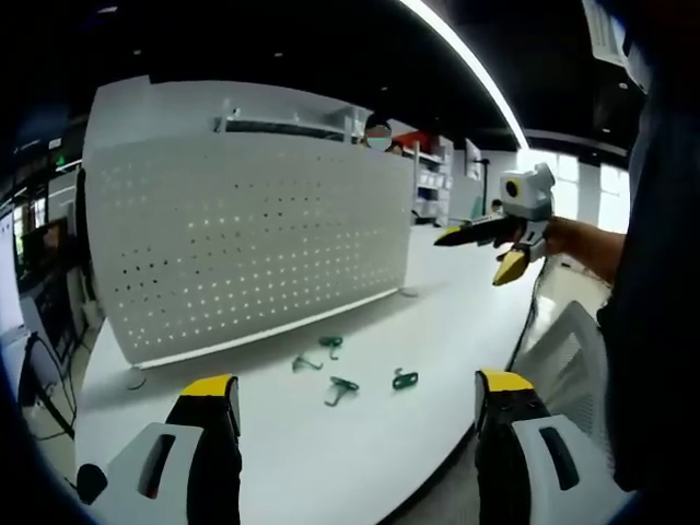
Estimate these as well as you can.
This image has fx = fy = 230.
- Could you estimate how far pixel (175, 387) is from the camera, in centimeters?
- Approximately 24.9 centimeters
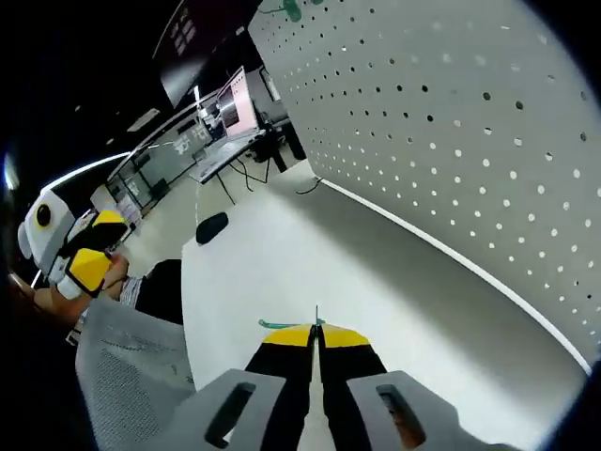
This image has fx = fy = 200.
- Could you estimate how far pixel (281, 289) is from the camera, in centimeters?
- Approximately 25.5 centimeters
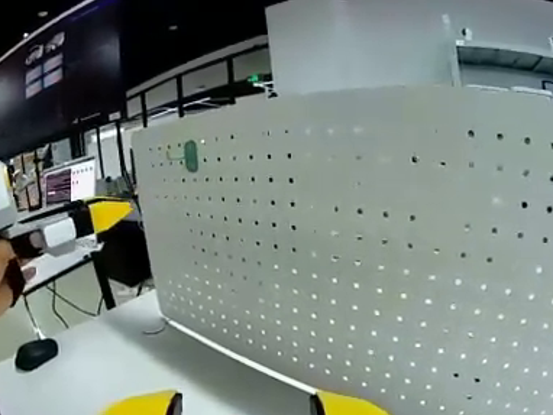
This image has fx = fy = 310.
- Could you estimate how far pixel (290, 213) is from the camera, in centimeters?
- Approximately 33.3 centimeters
